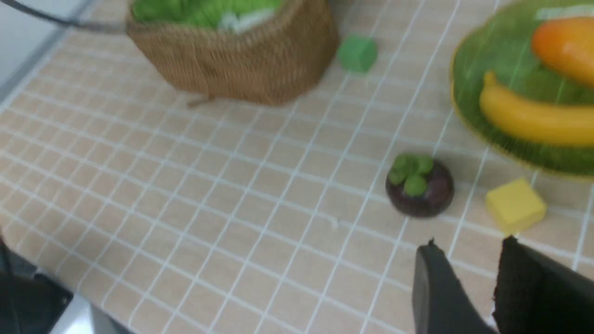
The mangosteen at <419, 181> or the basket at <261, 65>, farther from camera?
The basket, it's more distant.
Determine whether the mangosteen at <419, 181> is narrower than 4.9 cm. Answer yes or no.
no
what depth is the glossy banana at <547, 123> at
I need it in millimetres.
I'd estimate 391 mm.
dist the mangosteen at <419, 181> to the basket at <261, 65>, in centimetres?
About 23.4 cm, straight-line.
